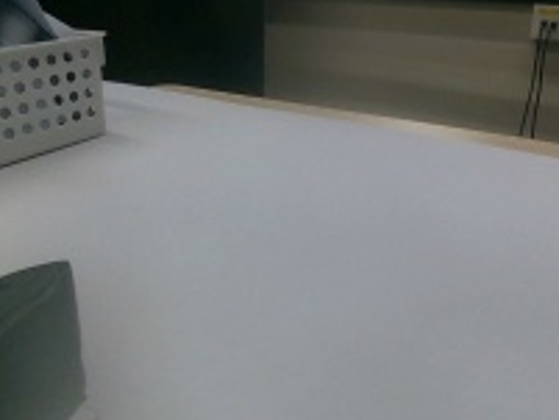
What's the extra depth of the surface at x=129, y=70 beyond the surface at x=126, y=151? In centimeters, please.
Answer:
70.5
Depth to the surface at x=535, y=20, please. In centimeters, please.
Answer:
136.6
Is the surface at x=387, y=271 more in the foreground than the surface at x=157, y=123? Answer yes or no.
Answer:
Yes
